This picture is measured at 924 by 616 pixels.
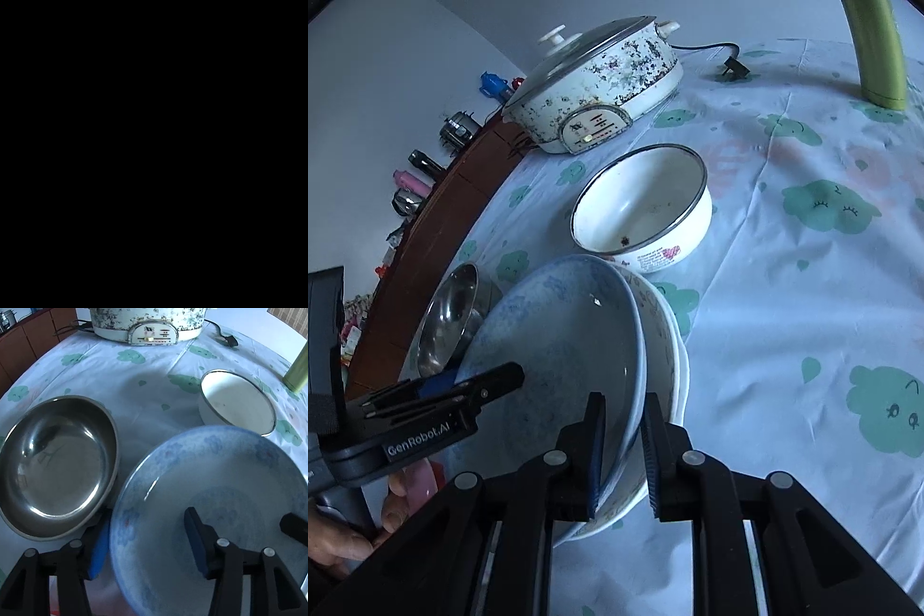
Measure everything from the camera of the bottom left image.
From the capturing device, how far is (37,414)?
0.126 metres

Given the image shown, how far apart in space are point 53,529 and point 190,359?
330 millimetres

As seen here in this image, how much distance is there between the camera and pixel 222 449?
13.5 centimetres

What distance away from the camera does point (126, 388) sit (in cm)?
21.4

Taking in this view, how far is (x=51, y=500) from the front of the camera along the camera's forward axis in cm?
12.2

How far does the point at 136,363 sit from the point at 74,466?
0.681 ft

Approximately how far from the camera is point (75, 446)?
0.454 feet

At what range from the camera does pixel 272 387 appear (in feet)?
0.855

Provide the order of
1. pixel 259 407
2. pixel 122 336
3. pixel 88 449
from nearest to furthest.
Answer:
pixel 88 449
pixel 259 407
pixel 122 336

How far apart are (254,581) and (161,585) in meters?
0.069

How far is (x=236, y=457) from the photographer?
0.134 metres

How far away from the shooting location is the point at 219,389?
202mm

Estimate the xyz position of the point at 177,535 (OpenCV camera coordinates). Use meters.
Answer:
(0.018, 0.057, 0.117)

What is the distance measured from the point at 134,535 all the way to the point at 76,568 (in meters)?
0.055

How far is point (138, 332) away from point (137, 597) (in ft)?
1.200

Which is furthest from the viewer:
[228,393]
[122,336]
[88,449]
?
[122,336]

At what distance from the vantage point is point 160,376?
0.752 feet

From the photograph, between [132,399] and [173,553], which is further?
[132,399]

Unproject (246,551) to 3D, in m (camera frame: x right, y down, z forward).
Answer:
(0.050, 0.047, 0.067)

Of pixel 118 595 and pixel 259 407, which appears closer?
pixel 118 595

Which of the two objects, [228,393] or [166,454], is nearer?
[166,454]

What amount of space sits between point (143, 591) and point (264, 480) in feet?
0.457

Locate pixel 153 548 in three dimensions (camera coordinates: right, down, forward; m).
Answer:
(0.000, 0.064, 0.108)
